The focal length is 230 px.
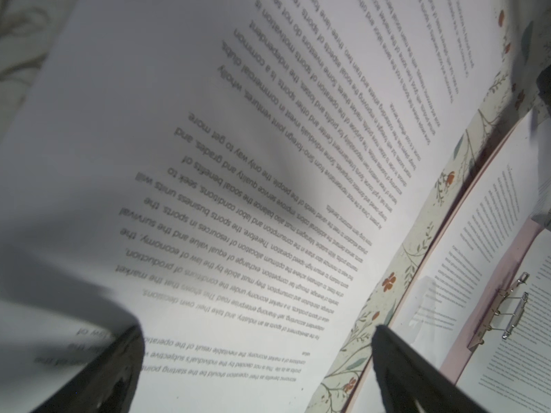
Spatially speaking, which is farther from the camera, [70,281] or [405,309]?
[405,309]

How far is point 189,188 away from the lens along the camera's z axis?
0.09 m

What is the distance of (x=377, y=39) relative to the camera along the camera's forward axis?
0.386ft

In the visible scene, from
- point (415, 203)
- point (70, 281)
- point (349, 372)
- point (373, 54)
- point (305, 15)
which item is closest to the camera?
point (70, 281)

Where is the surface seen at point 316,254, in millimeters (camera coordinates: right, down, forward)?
(23, 26, 138)

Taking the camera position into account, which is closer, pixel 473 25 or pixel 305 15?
pixel 305 15

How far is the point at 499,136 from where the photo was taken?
230mm

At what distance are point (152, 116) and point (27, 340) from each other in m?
0.08

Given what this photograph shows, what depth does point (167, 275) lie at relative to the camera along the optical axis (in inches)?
3.60

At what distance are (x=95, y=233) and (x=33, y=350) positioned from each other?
0.04 metres

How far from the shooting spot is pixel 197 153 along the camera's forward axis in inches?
3.33

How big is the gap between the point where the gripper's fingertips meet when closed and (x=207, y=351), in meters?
0.04

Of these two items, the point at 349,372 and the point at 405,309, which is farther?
the point at 405,309

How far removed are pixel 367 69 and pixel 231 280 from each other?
0.386 ft

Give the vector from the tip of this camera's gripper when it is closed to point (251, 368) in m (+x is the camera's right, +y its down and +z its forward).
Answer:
(-0.006, 0.038, 0.041)

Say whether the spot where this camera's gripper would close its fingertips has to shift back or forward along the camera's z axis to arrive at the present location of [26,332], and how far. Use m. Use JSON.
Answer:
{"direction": "back", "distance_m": 0.024}

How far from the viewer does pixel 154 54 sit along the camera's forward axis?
0.227 feet

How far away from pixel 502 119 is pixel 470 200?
69 mm

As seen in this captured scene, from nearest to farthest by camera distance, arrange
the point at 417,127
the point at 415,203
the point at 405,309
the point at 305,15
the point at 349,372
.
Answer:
the point at 305,15 < the point at 417,127 < the point at 415,203 < the point at 349,372 < the point at 405,309

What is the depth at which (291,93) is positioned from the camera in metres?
0.10

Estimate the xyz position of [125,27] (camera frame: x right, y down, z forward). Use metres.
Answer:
(-0.044, -0.049, 0.064)

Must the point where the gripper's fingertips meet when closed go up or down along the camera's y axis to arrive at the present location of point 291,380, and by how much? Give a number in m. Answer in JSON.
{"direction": "down", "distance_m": 0.061}

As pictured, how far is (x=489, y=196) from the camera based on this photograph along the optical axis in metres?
0.26

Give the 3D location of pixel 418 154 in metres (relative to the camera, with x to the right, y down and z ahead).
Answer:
(0.096, -0.033, 0.166)

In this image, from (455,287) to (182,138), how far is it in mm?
336

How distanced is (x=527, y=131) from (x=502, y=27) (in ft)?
0.44

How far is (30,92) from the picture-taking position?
0.185ft
